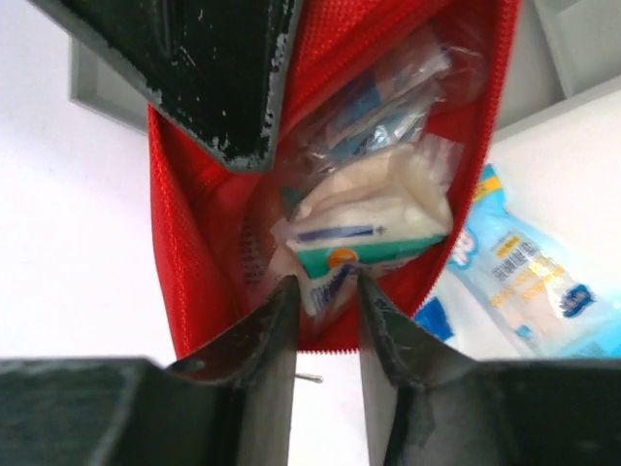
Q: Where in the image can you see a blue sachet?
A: (539, 292)
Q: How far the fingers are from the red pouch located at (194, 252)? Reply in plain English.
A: Distance from the claw tips to the red pouch located at (194, 252) is estimated at 2.2 inches.
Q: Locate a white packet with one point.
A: (370, 215)
